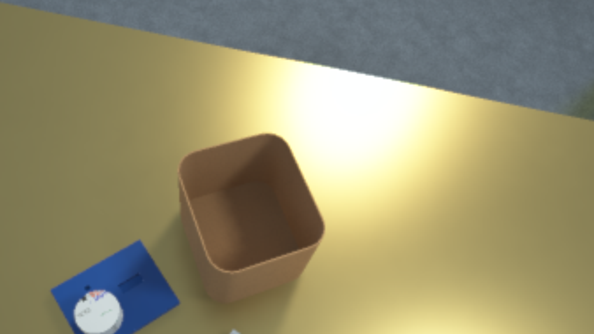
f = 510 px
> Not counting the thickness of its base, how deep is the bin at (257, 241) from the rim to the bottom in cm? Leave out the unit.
10.7
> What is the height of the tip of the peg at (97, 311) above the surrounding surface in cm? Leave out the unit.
2.6
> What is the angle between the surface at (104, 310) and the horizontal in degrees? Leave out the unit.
0
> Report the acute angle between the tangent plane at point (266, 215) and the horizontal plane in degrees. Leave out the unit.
0
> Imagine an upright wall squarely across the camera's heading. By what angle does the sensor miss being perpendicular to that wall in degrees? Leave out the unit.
31
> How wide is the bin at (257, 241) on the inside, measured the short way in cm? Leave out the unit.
11.6
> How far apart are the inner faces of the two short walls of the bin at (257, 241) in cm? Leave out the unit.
13.0
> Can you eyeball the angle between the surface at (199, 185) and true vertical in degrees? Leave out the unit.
0
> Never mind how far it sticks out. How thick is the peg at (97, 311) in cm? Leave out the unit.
4.2
